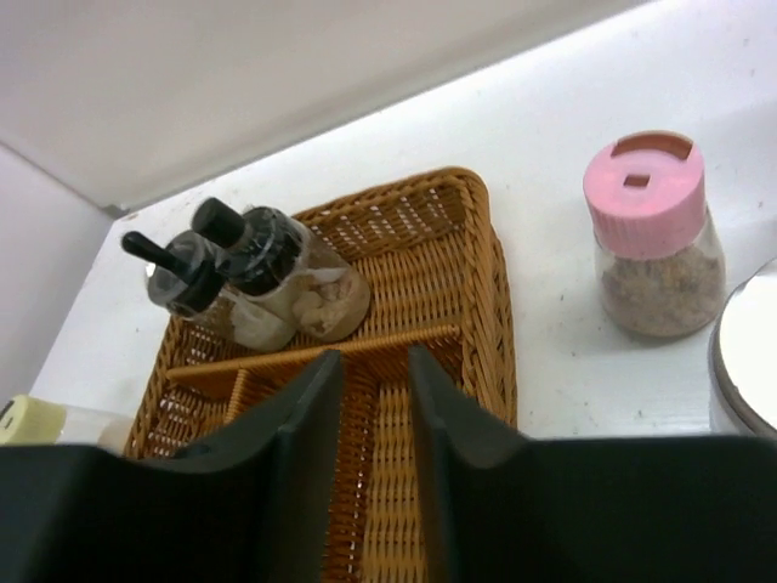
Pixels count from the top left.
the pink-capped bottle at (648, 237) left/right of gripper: right
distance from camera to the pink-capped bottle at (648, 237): 20.0 cm
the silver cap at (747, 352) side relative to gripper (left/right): right
